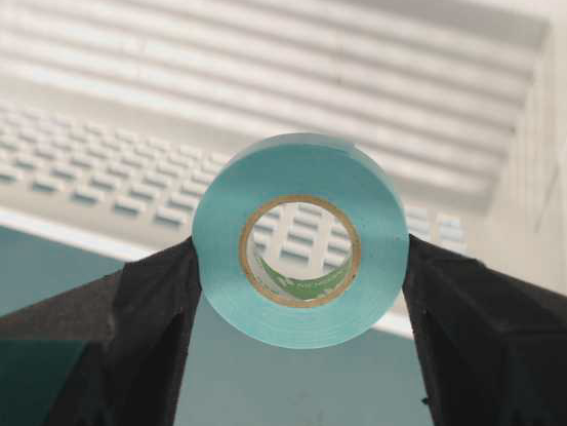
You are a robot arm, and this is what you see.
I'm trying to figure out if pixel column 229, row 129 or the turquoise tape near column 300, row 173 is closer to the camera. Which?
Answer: turquoise tape near column 300, row 173
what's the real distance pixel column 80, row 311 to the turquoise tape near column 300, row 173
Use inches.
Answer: 2.5
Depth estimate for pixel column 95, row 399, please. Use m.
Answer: 0.091
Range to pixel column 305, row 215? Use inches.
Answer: 11.0
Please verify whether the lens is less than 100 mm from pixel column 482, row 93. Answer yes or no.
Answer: no
